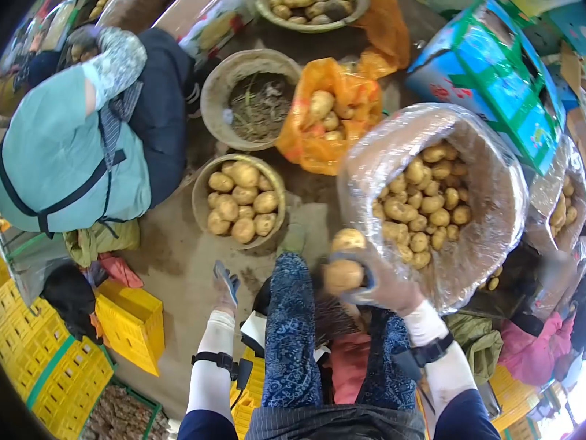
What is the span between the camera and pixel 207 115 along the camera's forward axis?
49.8cm

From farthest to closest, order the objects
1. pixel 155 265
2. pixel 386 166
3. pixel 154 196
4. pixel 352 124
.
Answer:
pixel 155 265
pixel 352 124
pixel 154 196
pixel 386 166

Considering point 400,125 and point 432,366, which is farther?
point 400,125

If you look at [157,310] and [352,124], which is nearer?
[352,124]

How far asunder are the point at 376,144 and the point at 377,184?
8.5 centimetres

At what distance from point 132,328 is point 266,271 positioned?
0.716 m

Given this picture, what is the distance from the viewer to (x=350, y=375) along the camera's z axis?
28.84 inches

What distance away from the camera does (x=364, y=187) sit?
425mm

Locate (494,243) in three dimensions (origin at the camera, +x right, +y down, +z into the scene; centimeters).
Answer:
(59.0, 7.9, 46.2)

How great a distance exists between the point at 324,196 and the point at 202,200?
418mm

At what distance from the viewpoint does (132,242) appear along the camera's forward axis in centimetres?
81.2

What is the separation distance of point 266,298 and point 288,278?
6.11 inches

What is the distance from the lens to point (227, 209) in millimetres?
550

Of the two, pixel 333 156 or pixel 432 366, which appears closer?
pixel 432 366

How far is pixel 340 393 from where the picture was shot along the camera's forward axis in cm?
70.1

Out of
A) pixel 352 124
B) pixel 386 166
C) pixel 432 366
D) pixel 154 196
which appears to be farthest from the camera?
pixel 352 124

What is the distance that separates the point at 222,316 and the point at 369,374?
1.406 feet

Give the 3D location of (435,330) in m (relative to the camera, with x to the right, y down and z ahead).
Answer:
(0.217, 0.176, 0.268)

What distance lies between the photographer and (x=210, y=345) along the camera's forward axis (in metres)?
0.375

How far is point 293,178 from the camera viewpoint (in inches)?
30.70

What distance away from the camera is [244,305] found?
3.184 ft

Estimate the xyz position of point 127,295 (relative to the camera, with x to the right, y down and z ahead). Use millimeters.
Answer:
(-861, 396, 888)

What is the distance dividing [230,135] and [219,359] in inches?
21.43
